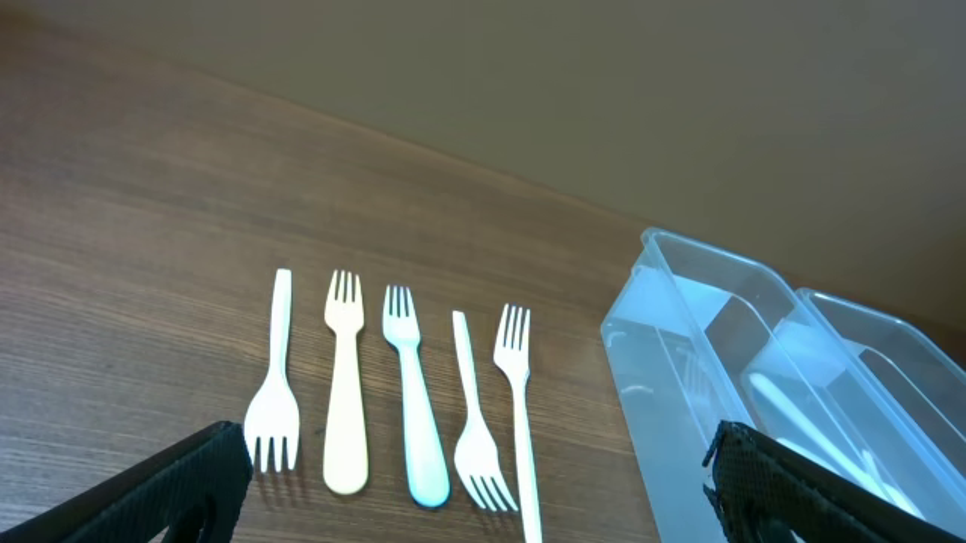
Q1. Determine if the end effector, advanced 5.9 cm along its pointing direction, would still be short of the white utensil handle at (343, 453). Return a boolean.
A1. True

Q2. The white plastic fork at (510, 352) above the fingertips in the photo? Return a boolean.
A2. True.

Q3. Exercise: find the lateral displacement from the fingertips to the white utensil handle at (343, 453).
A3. Probably 7.3 cm to the left.

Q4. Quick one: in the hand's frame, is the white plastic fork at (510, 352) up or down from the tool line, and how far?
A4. Shift 13.8 cm down.

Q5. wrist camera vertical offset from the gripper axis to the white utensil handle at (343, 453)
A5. 12.4 cm down in the wrist view.

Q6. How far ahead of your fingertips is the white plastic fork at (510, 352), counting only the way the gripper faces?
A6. About 22.7 cm.

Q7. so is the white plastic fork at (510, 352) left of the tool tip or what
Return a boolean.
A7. False

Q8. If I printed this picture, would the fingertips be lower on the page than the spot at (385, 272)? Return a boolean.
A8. True.

